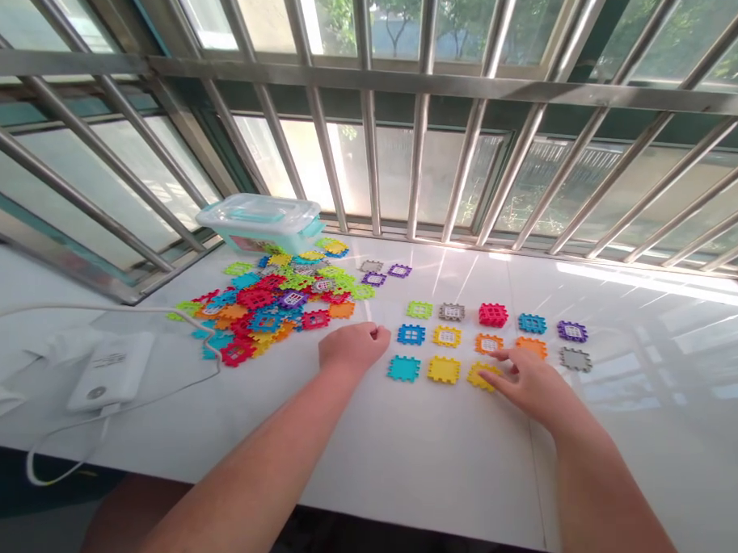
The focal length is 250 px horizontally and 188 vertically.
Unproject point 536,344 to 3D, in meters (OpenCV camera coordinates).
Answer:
(0.320, 0.171, 0.424)

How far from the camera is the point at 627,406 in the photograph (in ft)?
2.716

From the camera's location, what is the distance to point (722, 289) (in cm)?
53.1

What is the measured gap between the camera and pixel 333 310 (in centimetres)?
53.7

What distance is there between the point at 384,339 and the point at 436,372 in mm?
114

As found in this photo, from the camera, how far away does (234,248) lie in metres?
0.738

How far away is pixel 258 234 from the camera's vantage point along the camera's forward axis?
62.4cm

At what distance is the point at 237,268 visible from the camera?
2.207 ft

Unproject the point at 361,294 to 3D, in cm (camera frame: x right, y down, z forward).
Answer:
(-1.2, 5.5, 56.4)

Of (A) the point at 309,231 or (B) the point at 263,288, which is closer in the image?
(B) the point at 263,288

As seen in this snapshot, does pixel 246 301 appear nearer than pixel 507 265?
Yes

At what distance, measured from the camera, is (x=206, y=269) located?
0.689 metres

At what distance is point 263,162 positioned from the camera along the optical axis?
1.914 metres

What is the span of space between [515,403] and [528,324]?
0.218 meters

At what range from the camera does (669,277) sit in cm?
57.1

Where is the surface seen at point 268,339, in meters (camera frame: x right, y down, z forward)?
(-0.176, 0.153, 0.488)

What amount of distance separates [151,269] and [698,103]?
109.4cm

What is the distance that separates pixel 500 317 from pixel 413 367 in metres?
0.212

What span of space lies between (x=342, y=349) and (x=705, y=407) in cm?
116.2

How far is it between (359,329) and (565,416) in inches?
12.67
